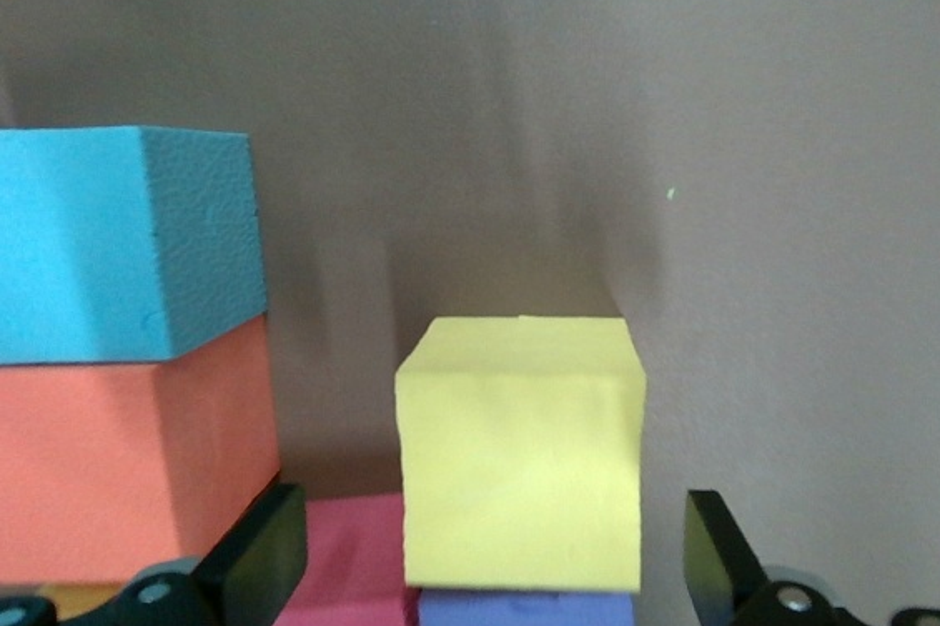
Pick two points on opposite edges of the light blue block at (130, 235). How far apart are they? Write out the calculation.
Real size ≈ 5.7 cm
Opposite edges: (129, 126), (133, 360)
Size in the image = √((133 − 129)² + (360 − 126)²) = 234 px
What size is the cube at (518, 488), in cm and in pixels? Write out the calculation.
Real size ≈ 7.9 cm
Opposite edges: (517, 587), (521, 316)
Size in the image = √((521 − 517)² + (587 − 316)²) = 271 px
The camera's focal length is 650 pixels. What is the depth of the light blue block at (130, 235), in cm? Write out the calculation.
Depth = focal length × real size ÷ size in the image = 650 × 5.7 ÷ 234 = 15.8 cm
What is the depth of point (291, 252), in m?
0.214
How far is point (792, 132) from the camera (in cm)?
20.4
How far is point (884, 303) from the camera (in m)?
0.214
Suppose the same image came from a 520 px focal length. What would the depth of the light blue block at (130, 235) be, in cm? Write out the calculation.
Depth = focal length × real size ÷ size in the image = 520 × 5.7 ÷ 234 = 12.7 cm
